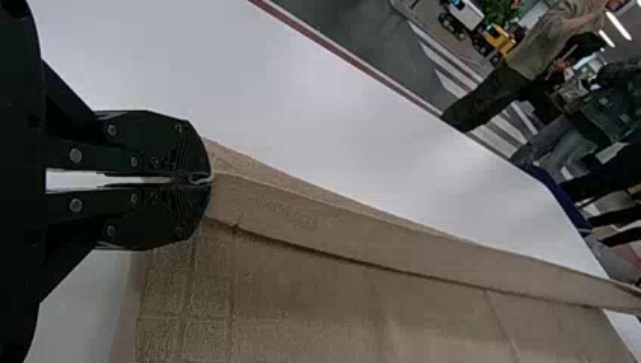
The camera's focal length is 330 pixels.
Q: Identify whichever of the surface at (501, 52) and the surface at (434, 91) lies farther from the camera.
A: The surface at (501, 52)
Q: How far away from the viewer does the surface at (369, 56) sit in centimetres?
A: Approximately 347.6 cm
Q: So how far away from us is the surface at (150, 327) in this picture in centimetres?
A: Approximately 19.7 cm
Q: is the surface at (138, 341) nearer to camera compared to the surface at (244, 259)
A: Yes
